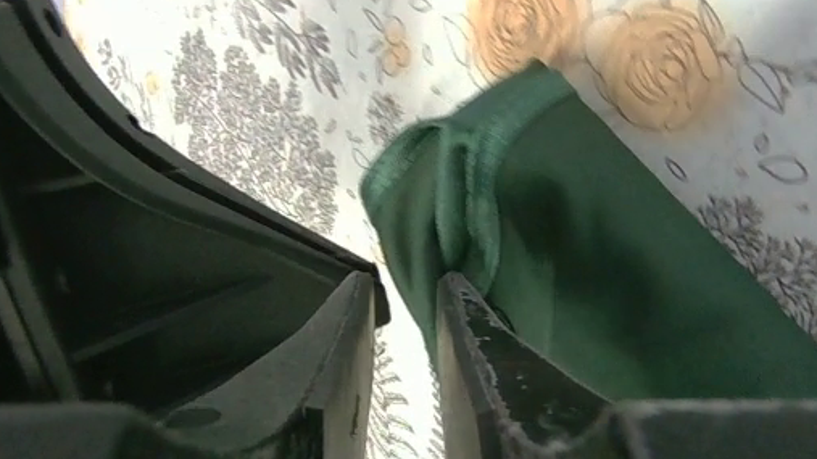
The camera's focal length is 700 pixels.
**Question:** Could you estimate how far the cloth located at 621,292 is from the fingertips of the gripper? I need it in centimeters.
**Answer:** 4.5 cm.

